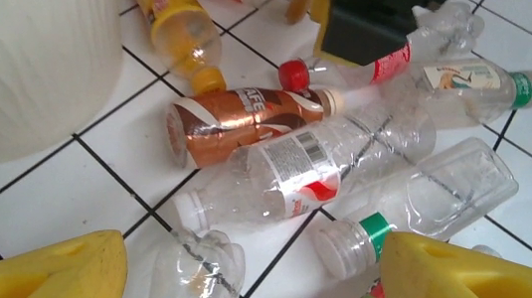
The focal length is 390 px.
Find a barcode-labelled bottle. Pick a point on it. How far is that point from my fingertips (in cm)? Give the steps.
Where the fingertips would meet: pixel (253, 250), depth: about 9.4 cm
Barcode-labelled bottle: pixel (279, 179), depth: about 28.4 cm
Ahead = object depth - fingertip depth = 28.4 - 9.4 = 19.0 cm
Right of the fingertips: about 2.2 cm
Down from the fingertips: about 1.8 cm
Distance = sqrt(ahead^2 + right^2 + down^2) = sqrt(19.0^2 + 2.2^2 + 1.8^2) = 19.2 cm
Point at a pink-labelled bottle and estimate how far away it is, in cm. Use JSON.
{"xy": [446, 33], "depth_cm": 46.1}
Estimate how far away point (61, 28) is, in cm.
26.3
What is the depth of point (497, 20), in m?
0.525
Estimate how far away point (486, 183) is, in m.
0.306
